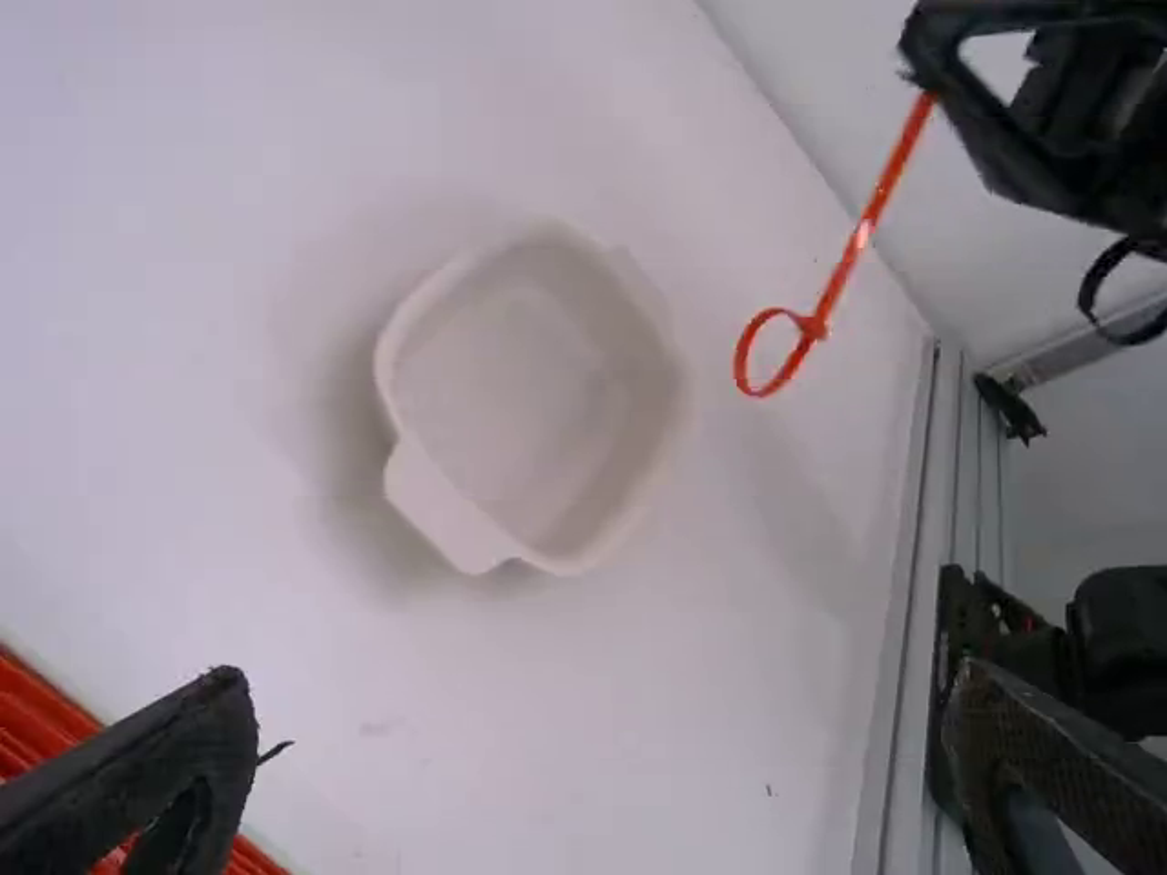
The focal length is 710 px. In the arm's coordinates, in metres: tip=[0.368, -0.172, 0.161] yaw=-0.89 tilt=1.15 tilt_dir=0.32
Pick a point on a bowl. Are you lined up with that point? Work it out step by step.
Bowl: pixel (420, 489)
Where the gripper would land if lowered vertically: (230, 813)
Gap right in the image ≈ 0.030 m
Gap up in the image ≈ 0.111 m
Image right, in the arm's axes = (cos(yaw), sin(yaw)) = (cos(-0.89), sin(-0.89)) = (0.629, -0.777)
Image up, in the arm's axes = (-sin(yaw), cos(yaw)) = (0.777, 0.629)
Move = gap right * image right + gap up * image up = 0.030 * (0.629, -0.777) + 0.111 * (0.777, 0.629) = (0.105, 0.047) m
New position = tip + move = (0.368, -0.172) + (0.105, 0.047) = (0.473, -0.125) m
Distance to move = sqrt(0.105^2 + 0.047^2) = 0.115 m
Lined up (within 0.02 m)? 0.115 >= 0.02, so no
